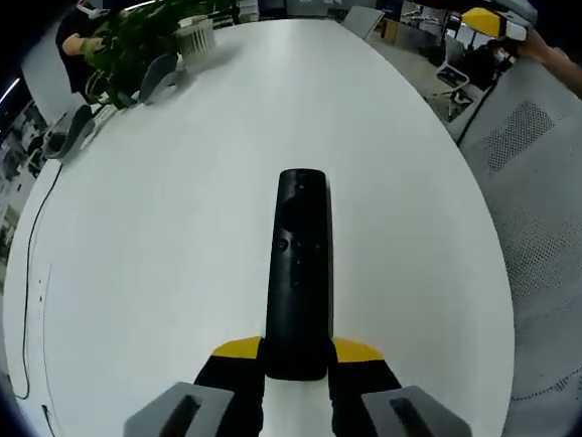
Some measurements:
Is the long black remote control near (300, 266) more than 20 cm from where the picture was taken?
No
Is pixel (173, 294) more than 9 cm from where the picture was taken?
Yes
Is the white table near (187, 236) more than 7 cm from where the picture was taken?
Yes
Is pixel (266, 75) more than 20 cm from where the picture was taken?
Yes
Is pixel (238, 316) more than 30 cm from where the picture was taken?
No
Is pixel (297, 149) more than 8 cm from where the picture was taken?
Yes
